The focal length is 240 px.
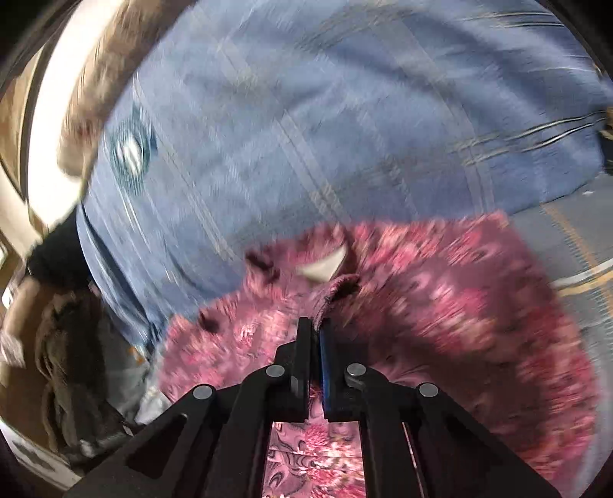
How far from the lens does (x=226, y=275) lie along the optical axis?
0.34 meters

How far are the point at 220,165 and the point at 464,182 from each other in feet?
0.89

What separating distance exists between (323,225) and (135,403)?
57.9 centimetres

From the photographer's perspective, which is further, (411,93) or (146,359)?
(146,359)

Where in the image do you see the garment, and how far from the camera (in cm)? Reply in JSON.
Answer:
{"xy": [441, 307], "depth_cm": 14.1}

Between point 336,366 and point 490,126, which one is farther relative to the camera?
point 490,126

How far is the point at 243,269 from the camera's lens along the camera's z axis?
0.32 m

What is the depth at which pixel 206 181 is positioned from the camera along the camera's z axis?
0.887ft

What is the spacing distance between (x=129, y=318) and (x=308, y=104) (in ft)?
2.03

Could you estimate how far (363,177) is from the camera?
213 millimetres

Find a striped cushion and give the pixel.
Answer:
[88, 115]

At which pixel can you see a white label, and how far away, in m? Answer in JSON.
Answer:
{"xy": [322, 268], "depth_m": 0.230}

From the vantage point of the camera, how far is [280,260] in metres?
0.27

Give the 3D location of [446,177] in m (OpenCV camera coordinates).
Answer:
(0.128, -0.080, 0.184)

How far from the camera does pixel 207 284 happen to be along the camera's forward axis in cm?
36.0

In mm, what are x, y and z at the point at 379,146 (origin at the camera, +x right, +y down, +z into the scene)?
(64, -107, 191)

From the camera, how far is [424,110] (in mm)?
158

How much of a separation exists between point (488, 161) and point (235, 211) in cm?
28.6

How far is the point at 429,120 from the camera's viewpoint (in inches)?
6.33

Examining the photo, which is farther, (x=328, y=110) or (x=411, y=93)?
(x=328, y=110)
